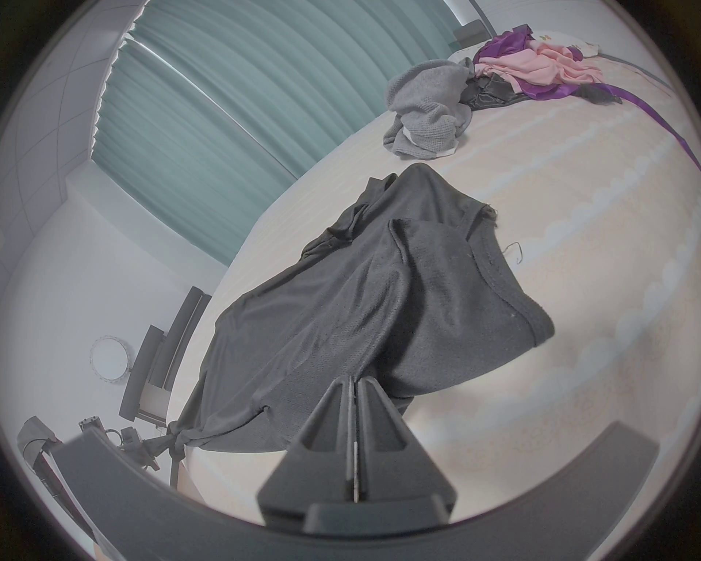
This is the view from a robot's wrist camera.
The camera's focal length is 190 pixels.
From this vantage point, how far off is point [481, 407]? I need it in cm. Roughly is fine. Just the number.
7
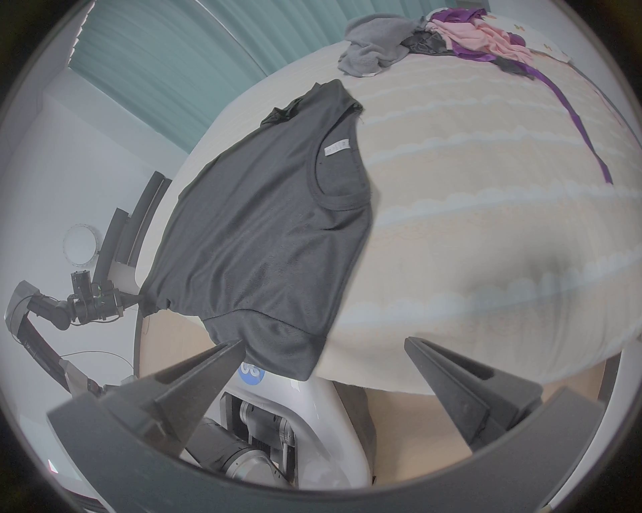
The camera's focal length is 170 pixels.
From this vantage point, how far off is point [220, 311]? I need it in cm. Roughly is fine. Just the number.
19
